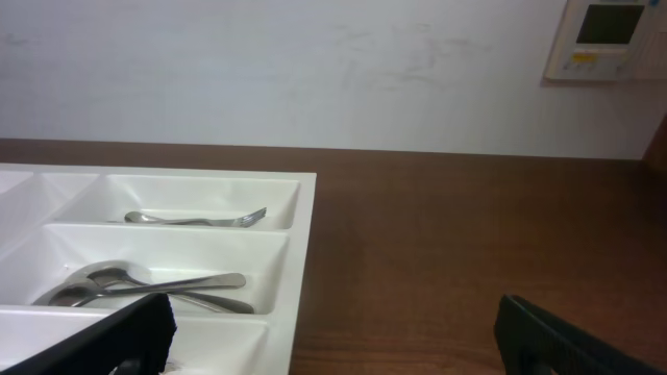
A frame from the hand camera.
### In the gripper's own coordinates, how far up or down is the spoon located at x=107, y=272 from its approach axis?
down: 14.0 centimeters

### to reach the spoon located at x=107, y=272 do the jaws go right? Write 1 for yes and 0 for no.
0

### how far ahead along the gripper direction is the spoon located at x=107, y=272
18.7 centimeters

